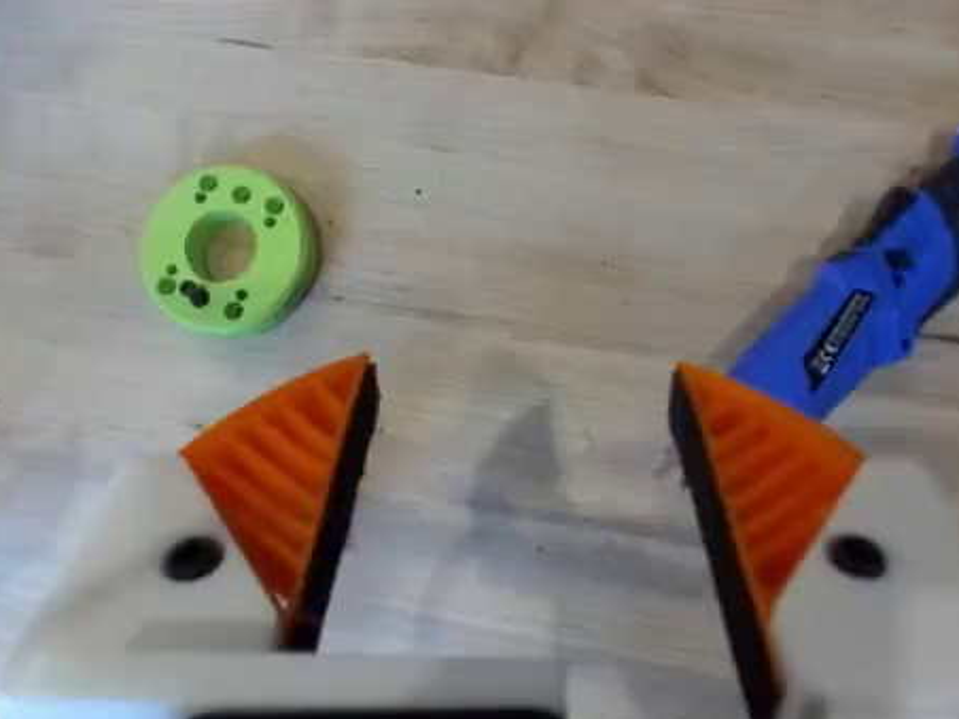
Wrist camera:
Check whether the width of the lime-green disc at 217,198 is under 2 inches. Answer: no
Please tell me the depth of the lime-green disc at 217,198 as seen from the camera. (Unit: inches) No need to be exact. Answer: It's 16 inches away.
